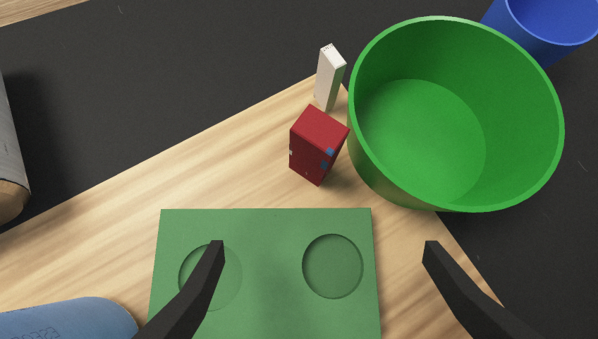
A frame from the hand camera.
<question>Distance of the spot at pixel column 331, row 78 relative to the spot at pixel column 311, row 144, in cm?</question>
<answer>6 centimetres.</answer>
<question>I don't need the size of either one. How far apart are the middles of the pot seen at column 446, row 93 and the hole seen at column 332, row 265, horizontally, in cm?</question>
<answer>10 centimetres.</answer>
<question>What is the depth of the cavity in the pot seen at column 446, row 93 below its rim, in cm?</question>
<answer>5 centimetres.</answer>
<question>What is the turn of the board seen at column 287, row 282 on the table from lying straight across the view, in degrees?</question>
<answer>1°.</answer>
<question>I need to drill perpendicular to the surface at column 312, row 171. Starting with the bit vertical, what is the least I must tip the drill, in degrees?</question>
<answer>90°.</answer>
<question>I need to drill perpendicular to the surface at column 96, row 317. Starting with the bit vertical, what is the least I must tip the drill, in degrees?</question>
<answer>90°.</answer>
